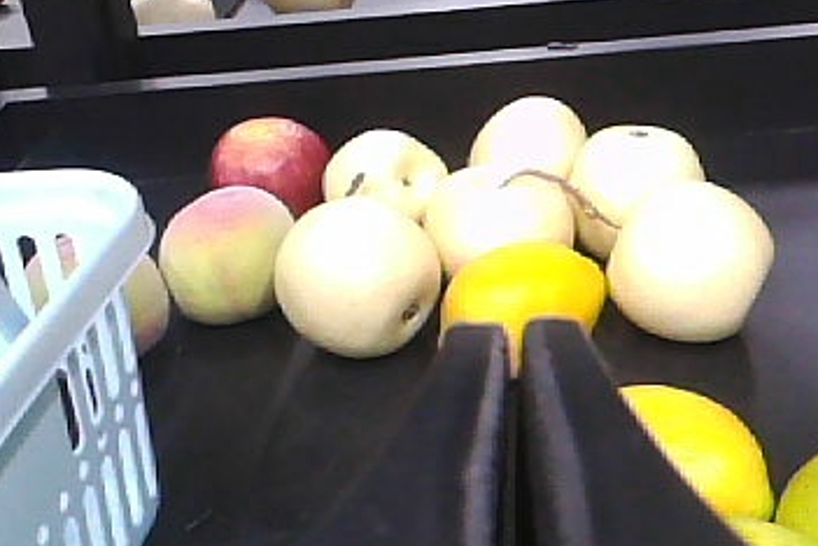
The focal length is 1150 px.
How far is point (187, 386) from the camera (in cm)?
60.2
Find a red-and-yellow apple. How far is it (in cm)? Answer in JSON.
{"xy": [217, 246], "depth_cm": 62.5}
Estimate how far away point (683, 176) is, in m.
0.639
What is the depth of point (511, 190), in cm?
62.6
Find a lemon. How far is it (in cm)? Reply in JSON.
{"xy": [704, 439], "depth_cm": 43.9}
